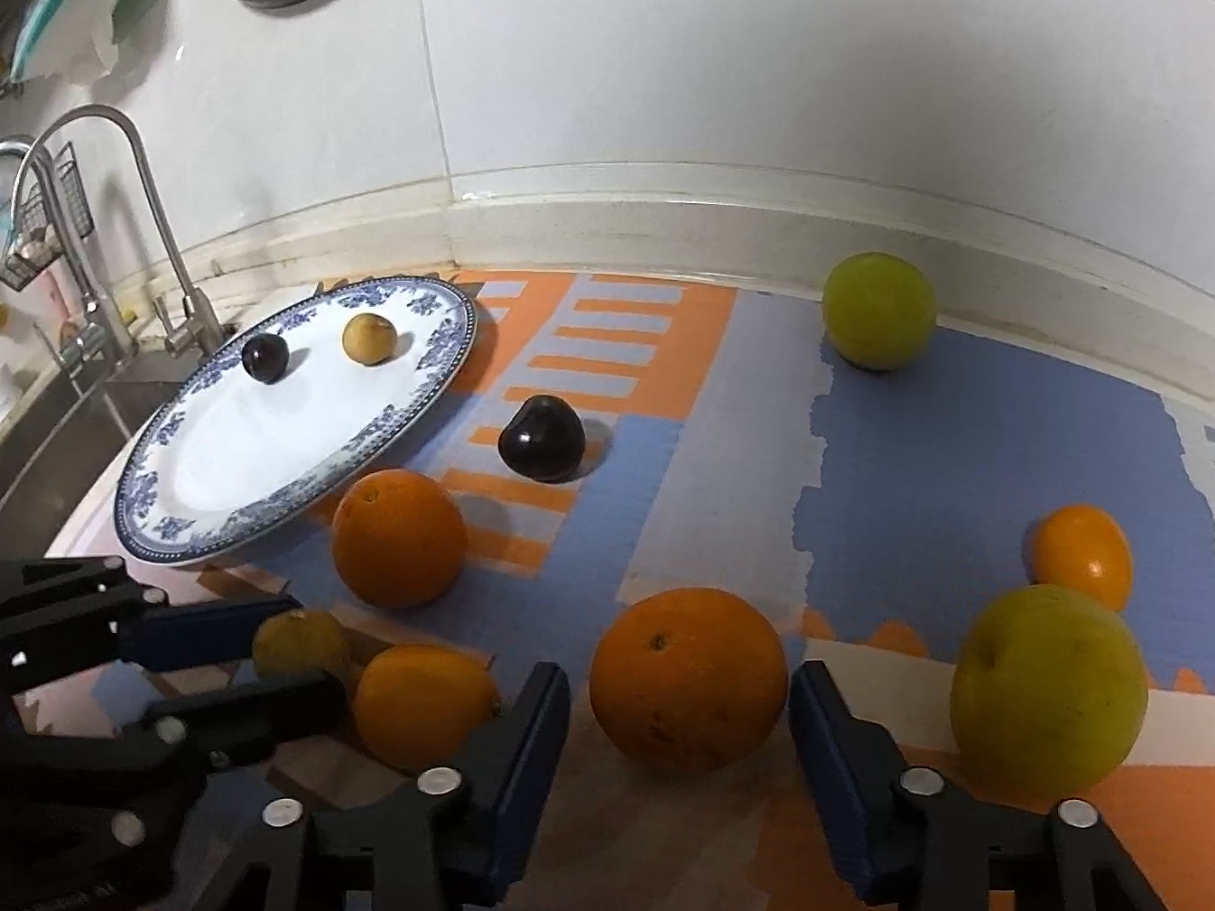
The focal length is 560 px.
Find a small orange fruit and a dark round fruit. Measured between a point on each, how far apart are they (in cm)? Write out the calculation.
Small orange fruit: at (688, 671), depth ≈ 10.1 cm
Dark round fruit: at (542, 443), depth ≈ 16.9 cm
Gap in the image plane ≈ 6.9 cm
Depth gap = 16.9 - 10.1 = 6.8 cm
Total distance = √(gap in the image plane² + depth gap²) = √(6.9² + 6.8²) = 9.7 cm
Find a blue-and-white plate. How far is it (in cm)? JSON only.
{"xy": [236, 455], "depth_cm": 20.1}
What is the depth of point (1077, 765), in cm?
8.3
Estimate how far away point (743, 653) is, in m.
0.105
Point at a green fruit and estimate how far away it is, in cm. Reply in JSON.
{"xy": [878, 309], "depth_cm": 19.2}
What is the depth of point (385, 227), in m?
0.302
